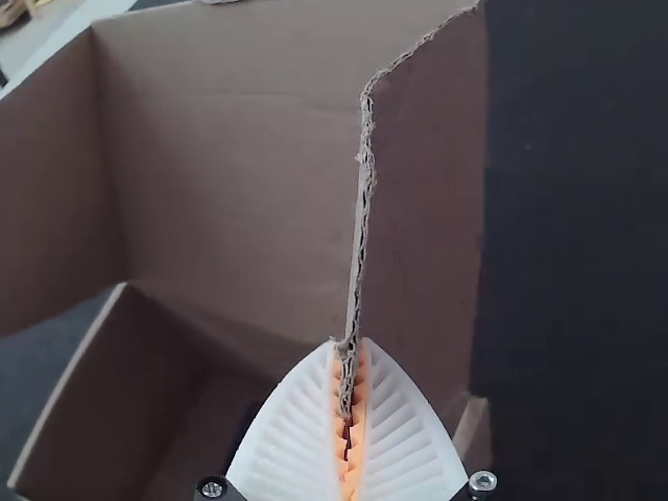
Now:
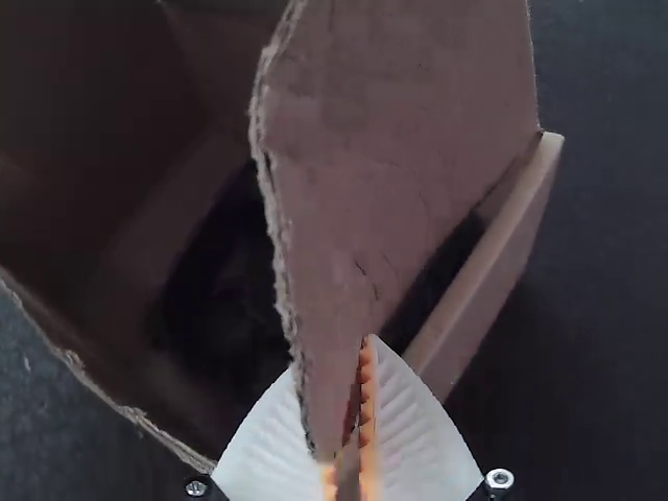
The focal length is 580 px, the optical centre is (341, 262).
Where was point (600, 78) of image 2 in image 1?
[549, 238]
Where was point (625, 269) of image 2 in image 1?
[586, 432]
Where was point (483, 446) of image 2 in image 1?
out of view
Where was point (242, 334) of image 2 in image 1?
out of view
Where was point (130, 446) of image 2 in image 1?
out of view
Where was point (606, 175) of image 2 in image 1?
[562, 346]
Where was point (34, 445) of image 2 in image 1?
out of view
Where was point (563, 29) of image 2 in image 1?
[509, 190]
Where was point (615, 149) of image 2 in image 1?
[569, 315]
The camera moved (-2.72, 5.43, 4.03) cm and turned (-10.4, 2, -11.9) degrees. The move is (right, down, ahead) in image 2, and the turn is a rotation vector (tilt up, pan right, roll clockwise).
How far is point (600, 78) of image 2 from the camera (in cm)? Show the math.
Same point in image 1: (549, 238)
Lens distortion: too large to triangulate
Depth ~ 26.9 cm
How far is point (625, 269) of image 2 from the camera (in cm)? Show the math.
Same point in image 1: (586, 432)
Lens distortion: too large to triangulate
Depth ~ 21.7 cm
